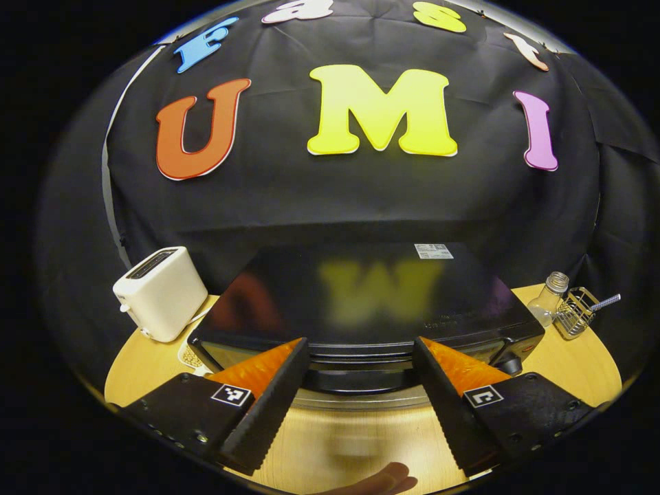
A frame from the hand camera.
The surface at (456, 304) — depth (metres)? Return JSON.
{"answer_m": 0.156}
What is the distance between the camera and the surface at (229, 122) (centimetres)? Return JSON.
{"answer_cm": 38.8}
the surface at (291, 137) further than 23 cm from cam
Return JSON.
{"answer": true}
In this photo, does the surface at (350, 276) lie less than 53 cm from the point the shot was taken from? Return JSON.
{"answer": true}
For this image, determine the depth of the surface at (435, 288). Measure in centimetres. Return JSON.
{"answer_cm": 18.3}
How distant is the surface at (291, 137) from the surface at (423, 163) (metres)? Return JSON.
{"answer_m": 0.285}
